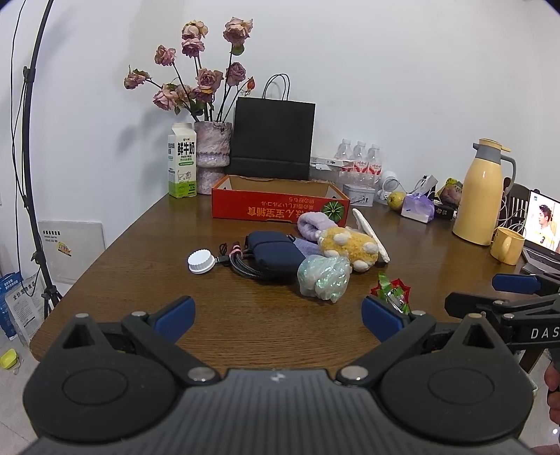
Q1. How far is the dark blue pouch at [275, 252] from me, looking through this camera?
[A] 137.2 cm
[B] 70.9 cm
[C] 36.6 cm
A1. [C]

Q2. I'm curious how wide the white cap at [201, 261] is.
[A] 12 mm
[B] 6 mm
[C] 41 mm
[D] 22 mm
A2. [C]

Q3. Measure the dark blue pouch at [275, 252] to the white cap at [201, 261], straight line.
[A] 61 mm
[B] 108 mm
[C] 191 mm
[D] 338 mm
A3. [B]

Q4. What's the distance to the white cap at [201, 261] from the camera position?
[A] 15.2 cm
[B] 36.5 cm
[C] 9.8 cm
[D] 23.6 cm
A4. [B]

